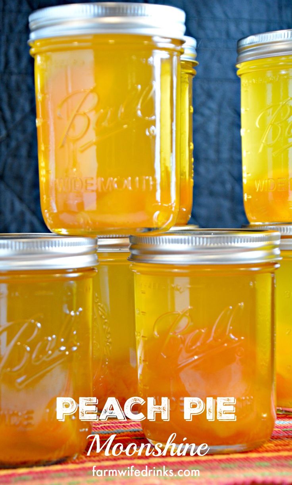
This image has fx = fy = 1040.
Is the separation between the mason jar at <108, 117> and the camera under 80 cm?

yes

